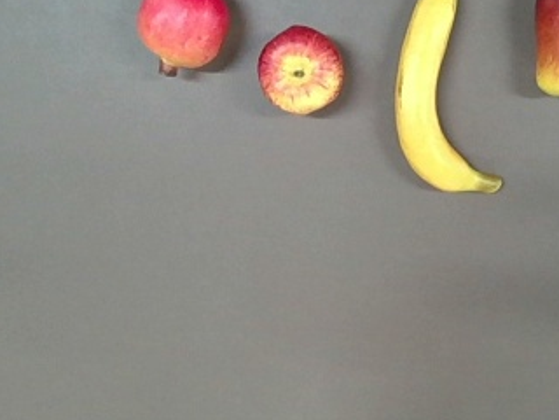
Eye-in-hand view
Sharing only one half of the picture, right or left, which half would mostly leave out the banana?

left

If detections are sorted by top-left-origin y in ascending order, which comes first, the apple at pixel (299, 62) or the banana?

the apple

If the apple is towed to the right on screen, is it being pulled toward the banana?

yes

